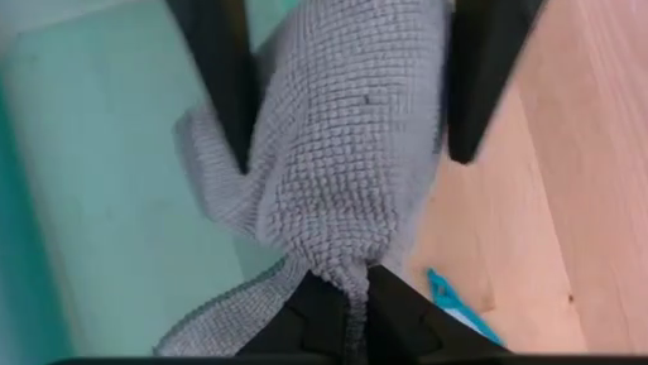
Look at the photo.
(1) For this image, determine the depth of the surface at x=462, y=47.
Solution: 10.3 centimetres
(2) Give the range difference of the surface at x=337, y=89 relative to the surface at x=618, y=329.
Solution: -15.4 centimetres
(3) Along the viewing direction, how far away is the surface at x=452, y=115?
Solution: 10.6 centimetres
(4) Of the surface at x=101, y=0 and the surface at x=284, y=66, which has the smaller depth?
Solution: The surface at x=284, y=66
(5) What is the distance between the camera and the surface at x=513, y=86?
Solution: 24.9 centimetres
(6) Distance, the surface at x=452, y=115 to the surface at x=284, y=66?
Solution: 4.4 centimetres
